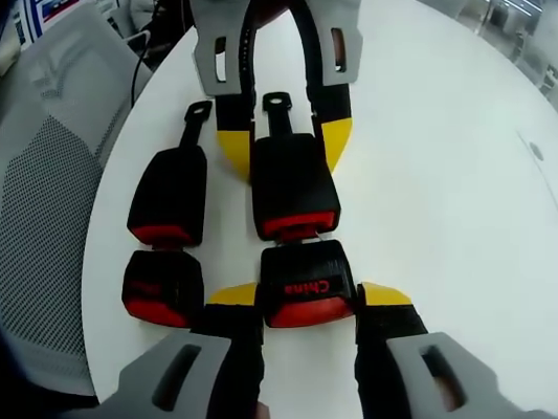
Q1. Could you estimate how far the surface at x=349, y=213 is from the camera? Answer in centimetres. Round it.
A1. 15

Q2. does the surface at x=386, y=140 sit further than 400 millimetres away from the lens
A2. Nope.

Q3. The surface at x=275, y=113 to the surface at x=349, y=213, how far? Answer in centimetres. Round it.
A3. 11

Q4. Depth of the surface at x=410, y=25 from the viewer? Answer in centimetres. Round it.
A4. 38

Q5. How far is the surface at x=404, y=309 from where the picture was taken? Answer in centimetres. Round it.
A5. 8

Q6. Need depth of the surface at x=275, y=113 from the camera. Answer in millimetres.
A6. 185

